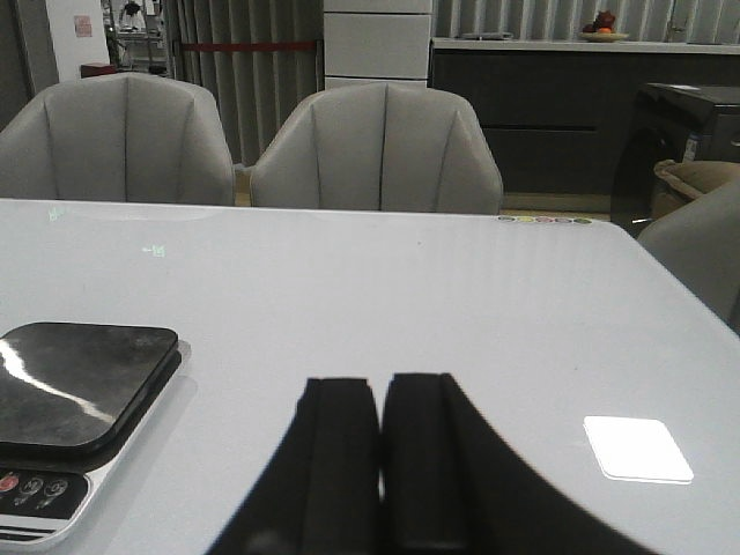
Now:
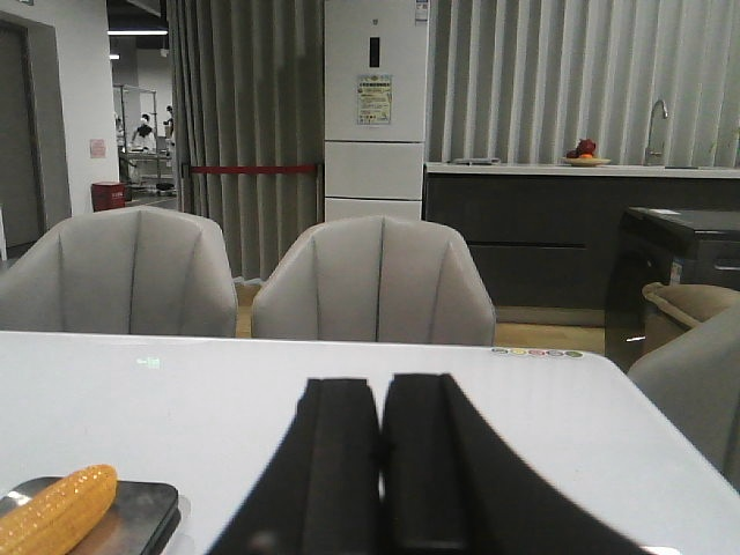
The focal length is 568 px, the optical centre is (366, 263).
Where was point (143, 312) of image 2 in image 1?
[139, 182]
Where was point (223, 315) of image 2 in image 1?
[221, 185]
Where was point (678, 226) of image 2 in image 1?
[697, 100]
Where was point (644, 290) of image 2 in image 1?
[656, 168]
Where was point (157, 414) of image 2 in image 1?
[156, 273]
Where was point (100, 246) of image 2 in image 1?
[87, 114]
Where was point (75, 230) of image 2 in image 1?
[61, 97]
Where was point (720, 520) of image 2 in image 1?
[727, 368]
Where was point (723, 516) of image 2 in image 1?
[729, 364]
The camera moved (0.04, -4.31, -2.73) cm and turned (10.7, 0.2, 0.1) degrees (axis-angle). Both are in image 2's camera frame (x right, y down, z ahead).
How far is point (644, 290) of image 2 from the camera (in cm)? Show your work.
Same point in image 1: (656, 168)
Lens distortion: small
With the camera's turn undone = (656, 168) rotated by (-10.7, -0.2, -0.1) degrees = (650, 275)
Parallax in y = 275 − 290 = -15 px
Pixels from centre = 275 − 263 = 12 px
Depth = (focal length × move down − pixels from centre × move ahead) / parallax = (568 × (-4.31) − 12 × (-2.73)) / (-15) = (-2448.08 − (-32.76)) / (-15) = -2415.32 / (-15) = 161.0 cm
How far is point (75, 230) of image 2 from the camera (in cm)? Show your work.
Same point in image 1: (61, 97)
Lens distortion: small
With the camera's turn undone = (61, 97) rotated by (-10.7, -0.2, -0.1) degrees = (69, 208)
Parallax in y = 208 − 230 = -22 px
Pixels from centre = 208 − 263 = -55 px
Depth = (focal length × move down − pixels from centre × move ahead) / parallax = (568 × (-4.31) − (-55) × (-2.73)) / (-22) = (-2448.08 − 150.15) / (-22) = -2598.23 / (-22) = 118.1 cm
